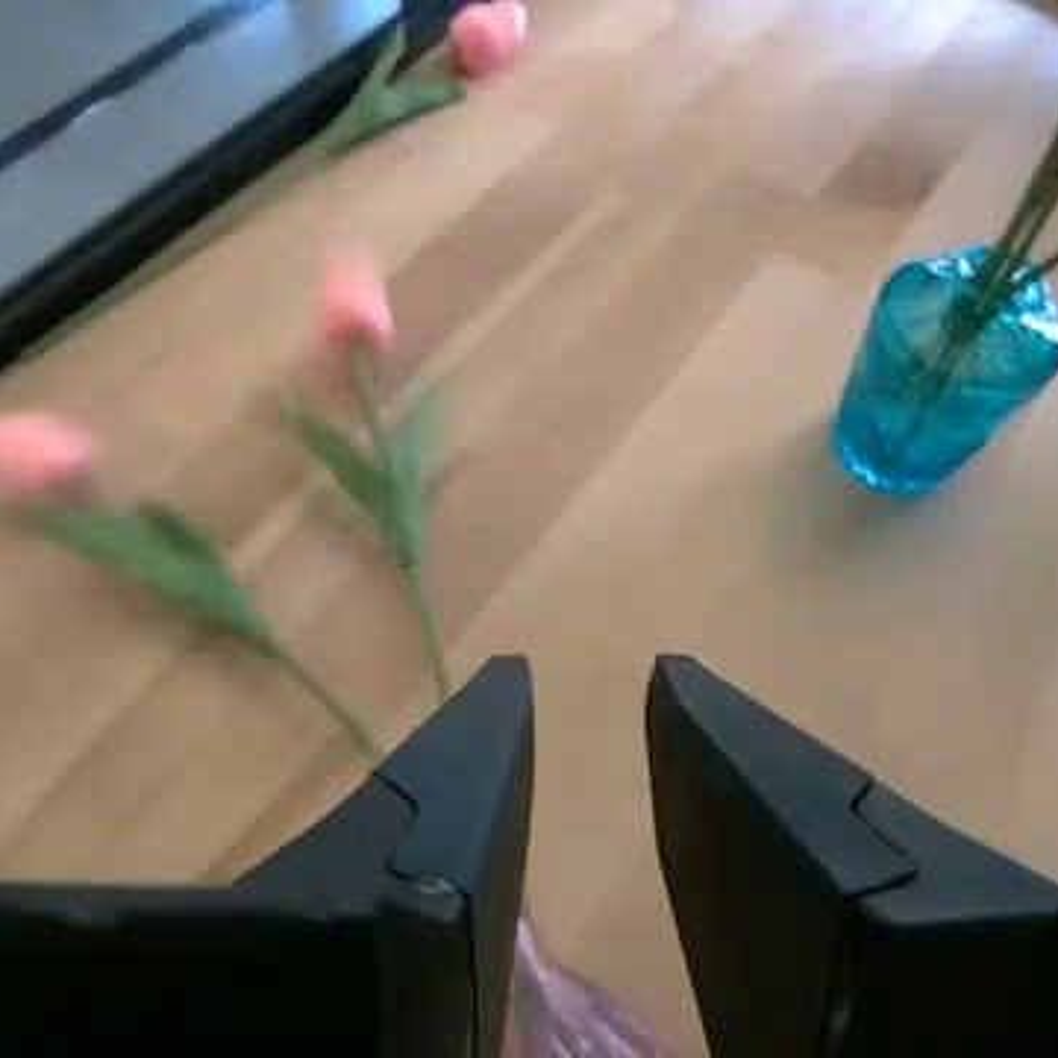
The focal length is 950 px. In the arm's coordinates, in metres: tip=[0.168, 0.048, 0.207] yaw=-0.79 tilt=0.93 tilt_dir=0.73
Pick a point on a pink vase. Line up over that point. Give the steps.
Pink vase: at (556, 994)
Spot straight below the gripper: (465, 996)
Error right in the picture ≈ 0.030 m
Error up in the picture ≈ -0.001 m
Picture right, in the arm's axes = (cos(yaw), sin(yaw)) = (cos(-0.79), sin(-0.79)) = (0.704, -0.710)
Picture up, in the arm's axes = (-sin(yaw), cos(yaw)) = (0.710, 0.704)
Move = error right × picture right + error up × picture up = 0.030 × (0.704, -0.710) + (-0.001) × (0.710, 0.704) = (0.020, -0.022) m
Target = tip + move = (0.168, 0.048) + (0.020, -0.022) = (0.188, 0.026) m
Distance to move = √(0.020² + (-0.022)²) = 0.030 m
Lined up before the move (within 0.02 m)? 0.030 ≥ 0.02, so no
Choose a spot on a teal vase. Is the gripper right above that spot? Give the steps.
Teal vase: at (953, 365)
Spot straight below the gripper: (465, 996)
Error right in the picture ≈ 0.174 m
Error up in the picture ≈ 0.199 m
Picture right, in the arm's axes = (cos(yaw), sin(yaw)) = (cos(-0.79), sin(-0.79)) = (0.704, -0.710)
Picture up, in the arm's axes = (-sin(yaw), cos(yaw)) = (0.710, 0.704)
Move = error right × picture right + error up × picture up = 0.174 × (0.704, -0.710) + 0.199 × (0.710, 0.704) = (0.264, 0.017) m
Target = tip + move = (0.168, 0.048) + (0.264, 0.017) = (0.432, 0.065) m
Distance to move = √(0.264² + 0.017²) = 0.265 m
Lined up (within 0.02 m)? 0.265 ≥ 0.02, so no
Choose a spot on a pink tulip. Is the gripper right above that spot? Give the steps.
Pink tulip: at (33, 454)
Spot straight below the gripper: (465, 996)
Error right in the picture ≈ -0.190 m
Error up in the picture ≈ 0.214 m
Picture right, in the arm's axes = (cos(yaw), sin(yaw)) = (cos(-0.79), sin(-0.79)) = (0.704, -0.710)
Picture up, in the arm's axes = (-sin(yaw), cos(yaw)) = (0.710, 0.704)
Move = error right × picture right + error up × picture up = -0.190 × (0.704, -0.710) + 0.214 × (0.710, 0.704) = (0.018, 0.286) m
Target = tip + move = (0.168, 0.048) + (0.018, 0.286) = (0.186, 0.334) m
Distance to move = √(0.018² + 0.286²) = 0.287 m
Lined up (within 0.02 m)? 0.287 ≥ 0.02, so no
